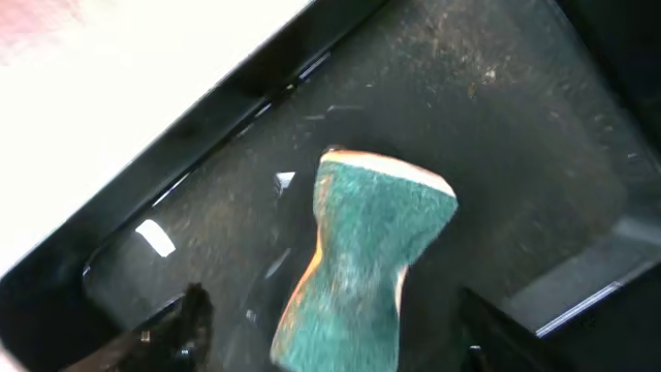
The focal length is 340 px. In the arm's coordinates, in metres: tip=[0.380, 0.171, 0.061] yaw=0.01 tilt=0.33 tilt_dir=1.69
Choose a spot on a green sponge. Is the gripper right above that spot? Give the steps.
Green sponge: pixel (384, 200)
Spot straight below the gripper: (331, 263)
Offset right in the picture ≈ 0.019 m
Offset up in the picture ≈ 0.025 m
Picture right, in the arm's axes = (cos(yaw), sin(yaw)) = (cos(0.01), sin(0.01)) = (1.000, 0.010)
Picture up, in the arm's axes = (-sin(yaw), cos(yaw)) = (-0.010, 1.000)
Move = offset right × picture right + offset up × picture up = 0.019 × (1.000, 0.010) + 0.025 × (-0.010, 1.000) = (0.019, 0.025) m
Goal = tip + move = (0.380, 0.171) + (0.019, 0.025) = (0.399, 0.196) m
Distance to move = √(0.019² + 0.025²) = 0.031 m
Lined up (within 0.02 m)? 0.031 ≥ 0.02, so no
